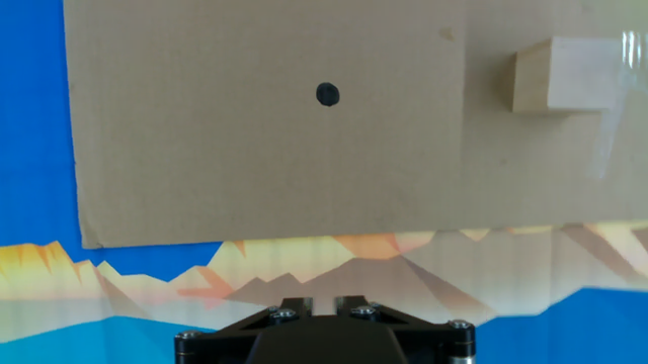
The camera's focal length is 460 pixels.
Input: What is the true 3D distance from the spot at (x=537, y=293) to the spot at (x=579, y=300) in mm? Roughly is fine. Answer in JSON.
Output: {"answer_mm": 46}
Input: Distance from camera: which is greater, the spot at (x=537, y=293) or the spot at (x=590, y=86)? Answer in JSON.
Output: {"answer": "spot at (x=537, y=293)"}
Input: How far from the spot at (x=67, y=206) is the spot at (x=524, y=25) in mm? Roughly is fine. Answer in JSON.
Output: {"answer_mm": 455}
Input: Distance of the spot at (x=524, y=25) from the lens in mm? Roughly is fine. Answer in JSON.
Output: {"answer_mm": 431}
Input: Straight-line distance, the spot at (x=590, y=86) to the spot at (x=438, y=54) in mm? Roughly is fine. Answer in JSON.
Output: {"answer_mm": 130}
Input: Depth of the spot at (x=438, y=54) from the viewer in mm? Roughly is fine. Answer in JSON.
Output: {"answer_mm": 427}
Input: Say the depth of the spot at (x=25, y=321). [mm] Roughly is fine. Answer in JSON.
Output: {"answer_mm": 425}
